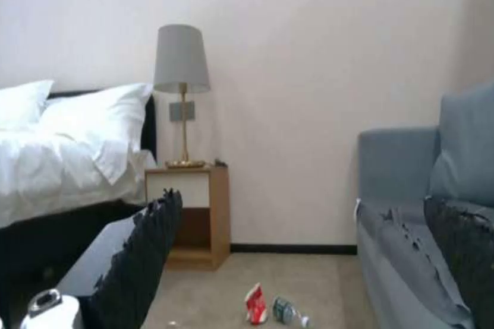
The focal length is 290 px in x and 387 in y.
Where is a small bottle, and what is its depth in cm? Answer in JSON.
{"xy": [285, 313], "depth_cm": 110.1}
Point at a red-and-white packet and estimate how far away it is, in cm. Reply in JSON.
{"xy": [257, 315], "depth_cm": 113.3}
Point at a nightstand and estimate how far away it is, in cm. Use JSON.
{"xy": [202, 246], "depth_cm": 178.4}
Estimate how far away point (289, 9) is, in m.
1.78
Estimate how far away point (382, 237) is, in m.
0.87
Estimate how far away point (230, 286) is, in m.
1.44
